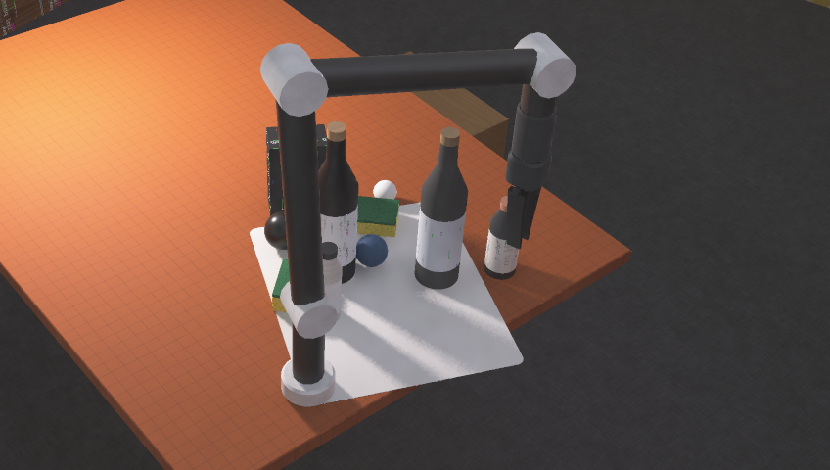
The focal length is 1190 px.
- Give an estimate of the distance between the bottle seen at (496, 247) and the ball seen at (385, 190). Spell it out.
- Twenty-six centimetres.
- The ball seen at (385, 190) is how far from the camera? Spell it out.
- Two hundred sixteen centimetres.
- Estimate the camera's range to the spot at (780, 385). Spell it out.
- Three hundred nineteen centimetres.
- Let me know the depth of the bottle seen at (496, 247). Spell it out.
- Two hundred one centimetres.
